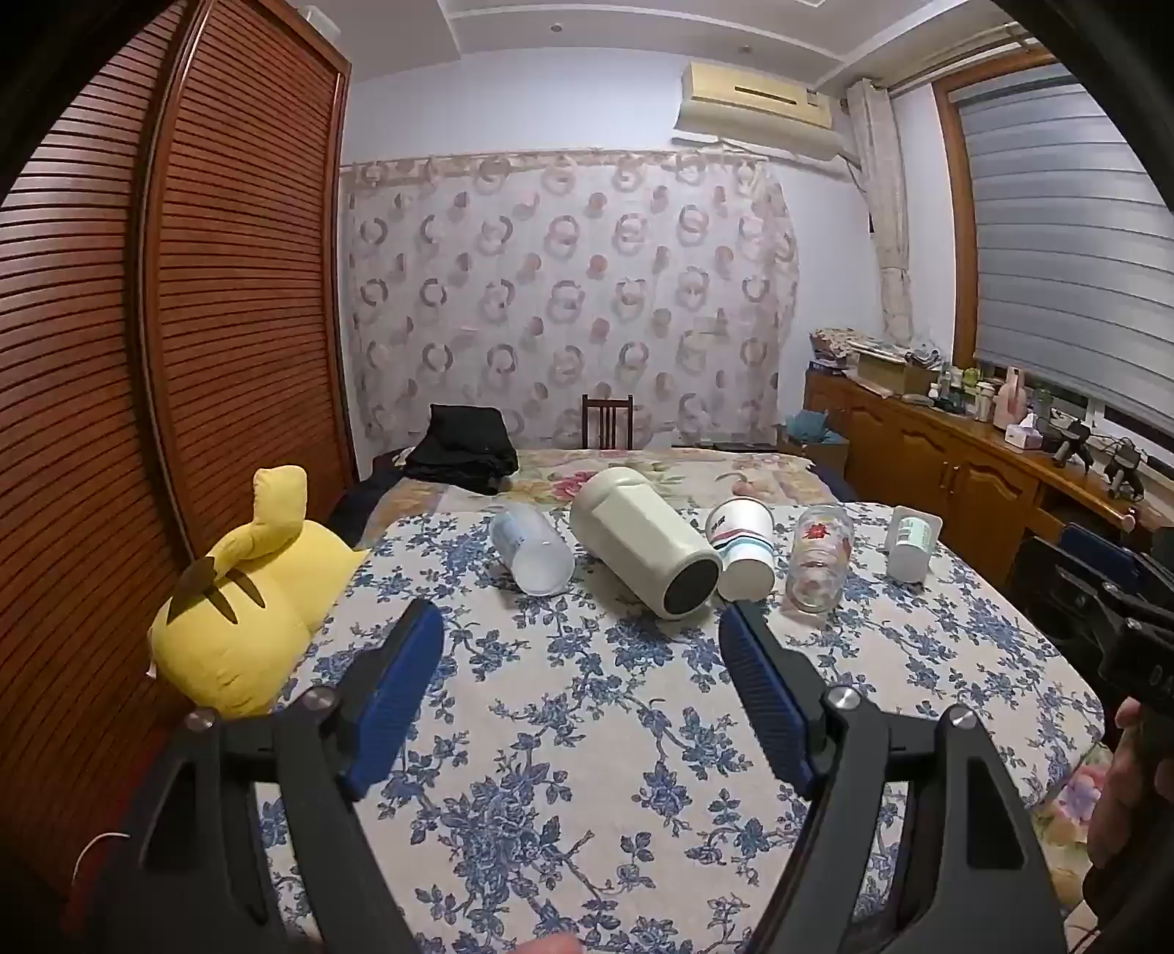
Q: Is the strip of image to the left of the yellow plush toy wider than the strip to its right?
A: No.
Q: Would pulling the white paper cup at (742, 547) toward the yellow plush toy mean dragging it to the left in the image?
A: Yes.
Q: If the robot pushed the white paper cup at (742, 547) sideways toward the frosted plastic cup at (531, 547), would it push to the right or left, as seen by the camera?
A: Left.
